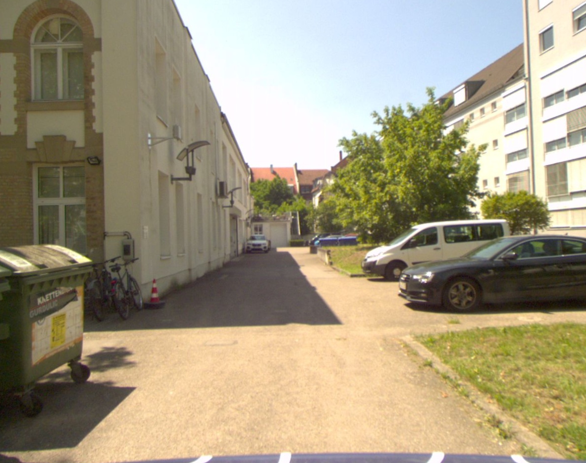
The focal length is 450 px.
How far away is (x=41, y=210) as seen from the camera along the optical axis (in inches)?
399

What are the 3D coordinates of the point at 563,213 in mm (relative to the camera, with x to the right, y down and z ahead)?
(17615, -1161, 29677)

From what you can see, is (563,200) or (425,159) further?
(563,200)

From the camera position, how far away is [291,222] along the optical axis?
66.3 meters

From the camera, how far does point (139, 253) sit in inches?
388

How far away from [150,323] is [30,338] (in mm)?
4921

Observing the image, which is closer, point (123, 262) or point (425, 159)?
point (123, 262)

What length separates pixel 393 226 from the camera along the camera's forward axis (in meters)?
22.7

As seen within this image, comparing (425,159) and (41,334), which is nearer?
(41,334)

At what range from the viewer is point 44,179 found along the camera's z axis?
1051cm

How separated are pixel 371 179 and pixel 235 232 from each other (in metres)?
15.2

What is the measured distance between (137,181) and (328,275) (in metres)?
10.8

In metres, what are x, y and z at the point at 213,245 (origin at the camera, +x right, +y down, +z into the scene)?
(-3.61, 0.63, 20.16)

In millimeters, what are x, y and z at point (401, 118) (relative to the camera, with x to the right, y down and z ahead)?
(6481, -6785, 27119)

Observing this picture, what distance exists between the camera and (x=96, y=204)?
9905 mm

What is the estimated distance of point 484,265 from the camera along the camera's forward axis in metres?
8.30

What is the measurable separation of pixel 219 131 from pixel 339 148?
6.61 meters

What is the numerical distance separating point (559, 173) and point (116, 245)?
29810 mm

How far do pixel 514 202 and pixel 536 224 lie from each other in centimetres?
175

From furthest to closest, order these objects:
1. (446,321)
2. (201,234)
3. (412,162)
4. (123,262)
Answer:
(412,162)
(201,234)
(123,262)
(446,321)

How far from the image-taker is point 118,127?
977cm

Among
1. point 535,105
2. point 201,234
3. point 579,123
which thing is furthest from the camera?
point 535,105

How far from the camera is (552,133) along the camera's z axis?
100 ft
